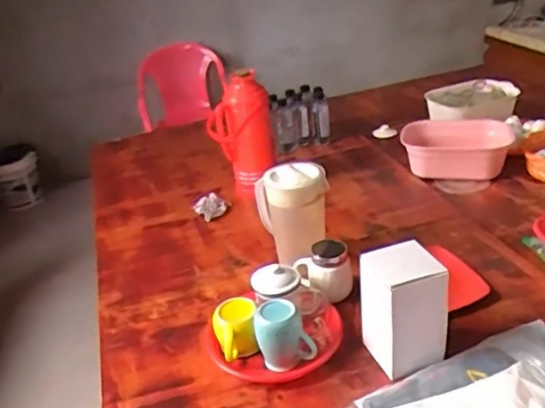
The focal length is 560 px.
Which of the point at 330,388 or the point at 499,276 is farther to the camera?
the point at 499,276

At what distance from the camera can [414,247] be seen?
943mm

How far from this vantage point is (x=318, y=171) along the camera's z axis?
1.168 metres

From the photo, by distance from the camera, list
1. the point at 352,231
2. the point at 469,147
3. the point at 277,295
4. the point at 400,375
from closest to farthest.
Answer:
the point at 400,375, the point at 277,295, the point at 352,231, the point at 469,147

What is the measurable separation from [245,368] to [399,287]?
32.8cm

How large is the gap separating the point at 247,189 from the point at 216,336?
0.666 metres

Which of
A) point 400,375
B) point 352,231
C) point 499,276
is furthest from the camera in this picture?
point 352,231

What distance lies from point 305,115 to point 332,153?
0.161 m

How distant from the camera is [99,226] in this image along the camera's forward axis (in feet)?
5.384

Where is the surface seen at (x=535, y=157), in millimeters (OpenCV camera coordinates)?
(723, -129, 1555)

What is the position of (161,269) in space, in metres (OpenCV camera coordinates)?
(-0.268, 0.159, 1.360)

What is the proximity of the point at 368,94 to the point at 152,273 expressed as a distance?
1338 millimetres

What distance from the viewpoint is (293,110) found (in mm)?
1888

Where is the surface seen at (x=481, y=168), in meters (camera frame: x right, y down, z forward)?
(0.598, -0.102, 1.612)

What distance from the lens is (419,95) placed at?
225.2 cm

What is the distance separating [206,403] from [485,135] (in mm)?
1142

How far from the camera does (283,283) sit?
1.072m

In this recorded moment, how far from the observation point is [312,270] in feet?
3.772

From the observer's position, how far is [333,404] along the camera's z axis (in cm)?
93.4

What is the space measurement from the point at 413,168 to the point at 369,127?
64.9cm

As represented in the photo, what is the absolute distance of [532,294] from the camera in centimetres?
111.7

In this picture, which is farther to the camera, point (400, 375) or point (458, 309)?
point (458, 309)

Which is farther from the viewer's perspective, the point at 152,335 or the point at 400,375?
the point at 152,335
